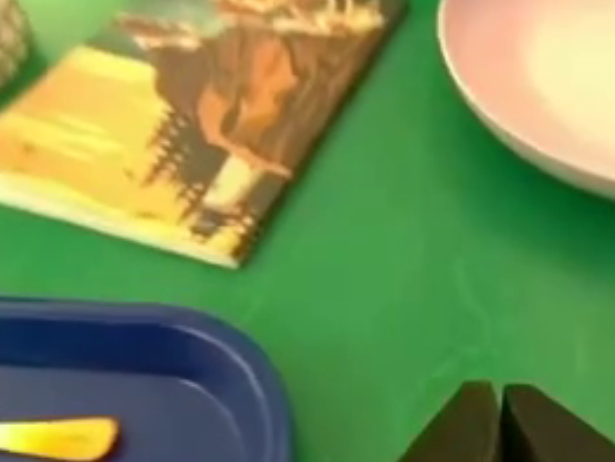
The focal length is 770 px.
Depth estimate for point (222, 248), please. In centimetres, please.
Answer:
approximately 38.0 centimetres
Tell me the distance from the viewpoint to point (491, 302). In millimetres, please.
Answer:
approximately 346 millimetres
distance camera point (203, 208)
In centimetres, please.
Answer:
approximately 40.0 centimetres
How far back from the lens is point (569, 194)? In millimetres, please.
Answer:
approximately 388 millimetres
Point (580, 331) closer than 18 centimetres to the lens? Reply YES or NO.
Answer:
NO
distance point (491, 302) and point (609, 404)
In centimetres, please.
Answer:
approximately 7.2 centimetres
